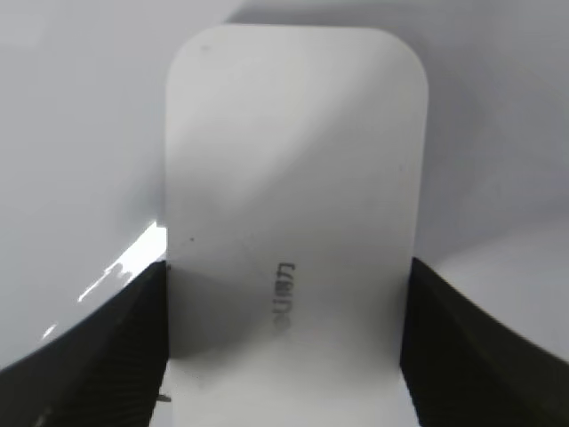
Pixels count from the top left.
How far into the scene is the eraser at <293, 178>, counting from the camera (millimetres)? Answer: 109 mm.
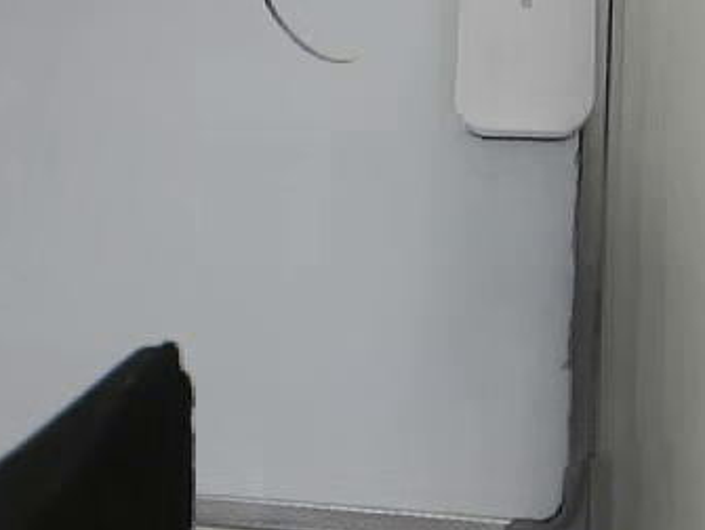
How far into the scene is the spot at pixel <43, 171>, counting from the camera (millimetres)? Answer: 488 mm.
